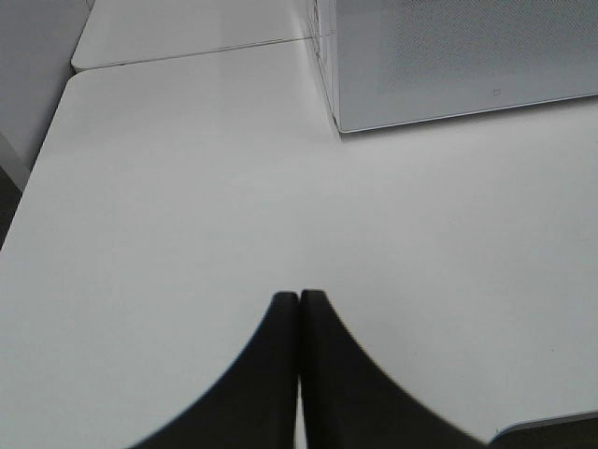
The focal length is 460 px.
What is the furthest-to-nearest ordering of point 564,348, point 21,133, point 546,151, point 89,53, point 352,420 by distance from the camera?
point 89,53
point 21,133
point 546,151
point 564,348
point 352,420

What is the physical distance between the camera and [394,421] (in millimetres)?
64

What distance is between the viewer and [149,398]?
1.198ft

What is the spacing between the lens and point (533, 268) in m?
0.409

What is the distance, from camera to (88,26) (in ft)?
2.595

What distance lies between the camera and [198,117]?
1.969 feet

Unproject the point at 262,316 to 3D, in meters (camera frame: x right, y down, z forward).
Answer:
(-0.031, 0.098, 0.402)

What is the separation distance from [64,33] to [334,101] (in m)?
0.466

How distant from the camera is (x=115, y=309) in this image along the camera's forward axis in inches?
16.58

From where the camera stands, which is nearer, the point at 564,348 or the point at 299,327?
the point at 299,327

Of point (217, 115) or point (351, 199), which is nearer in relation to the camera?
point (351, 199)

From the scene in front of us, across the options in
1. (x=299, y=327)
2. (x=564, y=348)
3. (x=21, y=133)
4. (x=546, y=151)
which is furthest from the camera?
(x=21, y=133)

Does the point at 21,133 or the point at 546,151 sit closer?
the point at 546,151

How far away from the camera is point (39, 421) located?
1.183ft

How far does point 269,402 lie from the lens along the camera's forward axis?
0.069 metres

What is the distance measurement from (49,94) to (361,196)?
0.462 meters

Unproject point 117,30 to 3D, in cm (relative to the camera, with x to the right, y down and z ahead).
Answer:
(-30.0, -28.9, 77.5)

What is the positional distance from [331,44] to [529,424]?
0.366 metres

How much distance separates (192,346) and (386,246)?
197mm

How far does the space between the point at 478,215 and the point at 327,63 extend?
226 millimetres

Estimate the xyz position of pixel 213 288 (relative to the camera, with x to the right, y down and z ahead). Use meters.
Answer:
(-0.077, 0.078, 0.426)

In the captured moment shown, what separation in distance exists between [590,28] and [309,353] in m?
0.517

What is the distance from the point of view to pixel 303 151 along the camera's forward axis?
540 millimetres
